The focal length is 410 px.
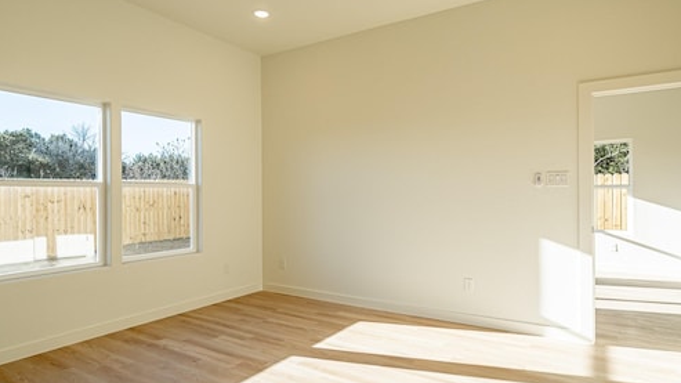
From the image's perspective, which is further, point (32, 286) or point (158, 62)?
point (158, 62)

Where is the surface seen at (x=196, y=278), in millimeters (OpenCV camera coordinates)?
(-1603, 975, 4608)

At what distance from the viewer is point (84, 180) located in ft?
12.3

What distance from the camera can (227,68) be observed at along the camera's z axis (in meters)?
4.98

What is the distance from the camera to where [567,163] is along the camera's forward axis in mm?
3474

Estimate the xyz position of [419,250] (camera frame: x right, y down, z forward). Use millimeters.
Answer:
(828, 621, 4242)

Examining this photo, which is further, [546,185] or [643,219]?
[643,219]

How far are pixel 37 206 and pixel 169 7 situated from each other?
2188 mm

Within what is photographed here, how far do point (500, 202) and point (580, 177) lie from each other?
695mm

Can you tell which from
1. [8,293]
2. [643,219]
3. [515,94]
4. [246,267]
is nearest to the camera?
[8,293]

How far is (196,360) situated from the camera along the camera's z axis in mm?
3126

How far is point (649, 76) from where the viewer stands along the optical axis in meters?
3.15

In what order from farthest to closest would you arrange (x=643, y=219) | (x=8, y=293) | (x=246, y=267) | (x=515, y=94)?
(x=643, y=219) > (x=246, y=267) > (x=515, y=94) > (x=8, y=293)

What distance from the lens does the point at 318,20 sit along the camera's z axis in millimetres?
4321

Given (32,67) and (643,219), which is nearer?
(32,67)

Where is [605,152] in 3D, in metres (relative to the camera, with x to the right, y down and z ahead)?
(4.62, -0.67, 6.97)

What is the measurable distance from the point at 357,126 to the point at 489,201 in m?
1.71

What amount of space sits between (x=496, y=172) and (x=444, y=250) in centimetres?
93

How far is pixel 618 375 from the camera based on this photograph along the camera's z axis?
9.05 feet

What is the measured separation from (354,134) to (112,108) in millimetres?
2437

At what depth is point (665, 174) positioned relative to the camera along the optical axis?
20.8 ft

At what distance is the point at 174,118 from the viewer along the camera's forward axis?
176 inches

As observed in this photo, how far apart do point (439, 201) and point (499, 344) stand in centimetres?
144
